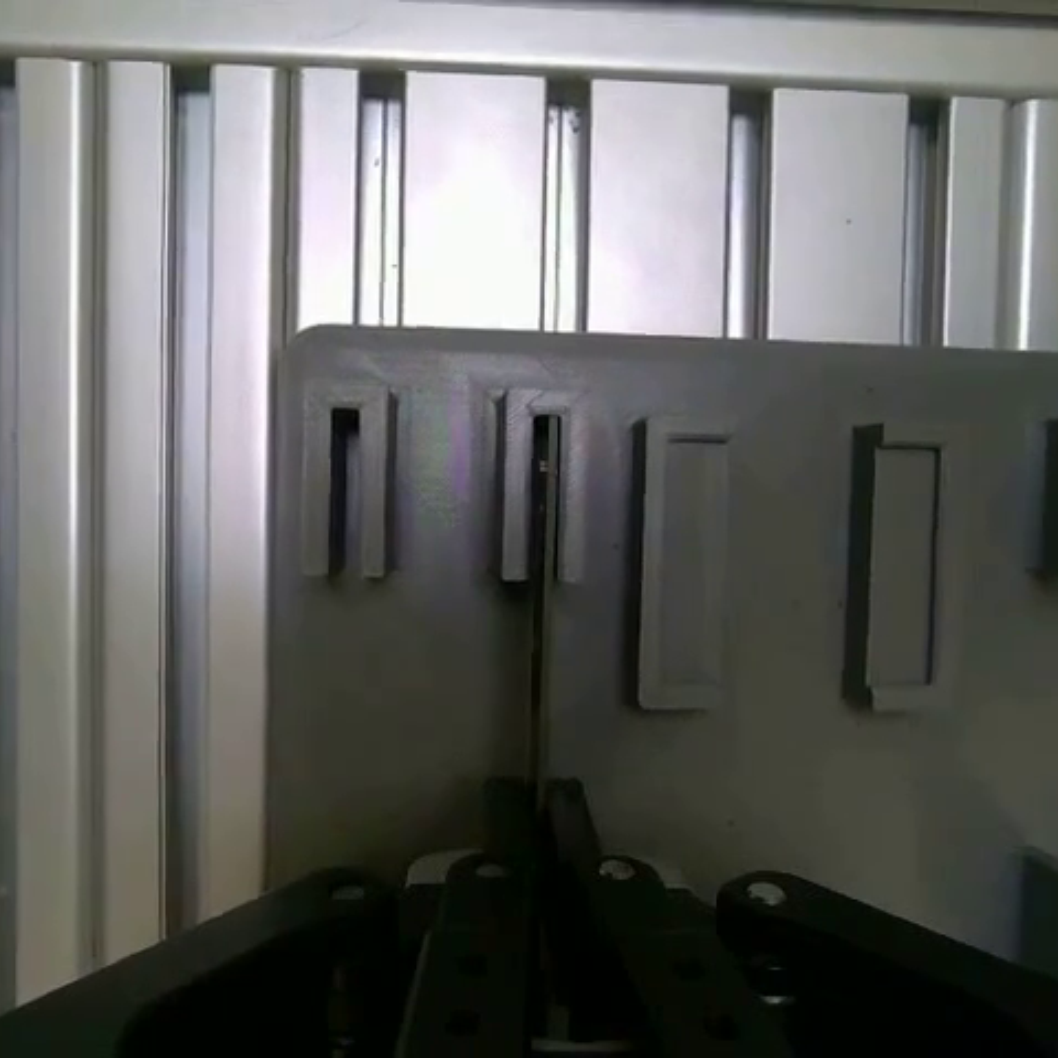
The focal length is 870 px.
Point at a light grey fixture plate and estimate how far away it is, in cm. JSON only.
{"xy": [1034, 737], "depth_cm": 18.5}
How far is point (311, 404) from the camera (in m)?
0.16
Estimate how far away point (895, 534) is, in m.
0.17
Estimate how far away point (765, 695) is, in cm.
18.2
